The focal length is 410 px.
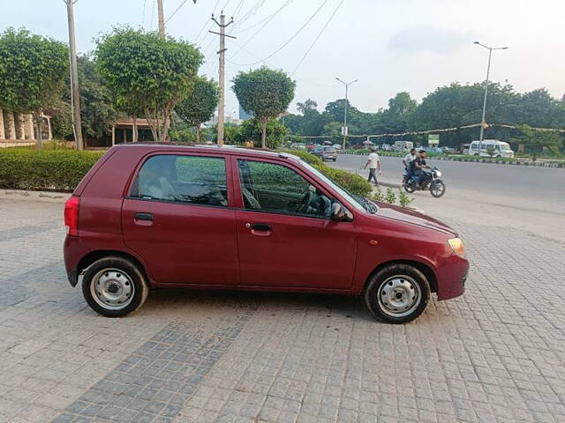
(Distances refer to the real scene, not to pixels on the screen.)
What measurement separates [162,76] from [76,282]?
9.69 m

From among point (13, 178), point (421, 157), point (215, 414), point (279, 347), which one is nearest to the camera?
point (215, 414)

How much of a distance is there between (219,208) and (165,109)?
1161cm

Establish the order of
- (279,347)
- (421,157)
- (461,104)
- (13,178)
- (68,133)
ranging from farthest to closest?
(461,104) → (68,133) → (421,157) → (13,178) → (279,347)

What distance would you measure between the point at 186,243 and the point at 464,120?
66.8 m

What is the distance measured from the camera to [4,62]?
1226 centimetres

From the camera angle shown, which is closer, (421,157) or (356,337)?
(356,337)

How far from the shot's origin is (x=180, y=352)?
3373mm

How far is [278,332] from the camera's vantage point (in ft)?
12.3

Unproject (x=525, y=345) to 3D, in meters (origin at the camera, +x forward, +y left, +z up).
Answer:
(3.71, -2.21, -1.22)

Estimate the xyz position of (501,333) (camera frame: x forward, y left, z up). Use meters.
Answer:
(3.93, -2.11, -1.18)

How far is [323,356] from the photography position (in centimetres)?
338

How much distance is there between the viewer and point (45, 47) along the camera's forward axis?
41.6ft

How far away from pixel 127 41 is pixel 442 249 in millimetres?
11713

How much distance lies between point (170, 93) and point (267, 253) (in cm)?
1046

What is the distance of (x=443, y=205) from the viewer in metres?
12.2

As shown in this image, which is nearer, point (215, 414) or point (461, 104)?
point (215, 414)

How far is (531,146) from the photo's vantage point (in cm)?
4766

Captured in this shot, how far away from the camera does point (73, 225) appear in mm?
3842

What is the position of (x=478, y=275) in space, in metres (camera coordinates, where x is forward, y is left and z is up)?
(5.66, -2.71, -0.89)

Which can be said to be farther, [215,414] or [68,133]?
[68,133]

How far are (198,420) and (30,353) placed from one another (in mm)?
1672

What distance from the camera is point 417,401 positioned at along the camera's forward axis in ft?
9.34
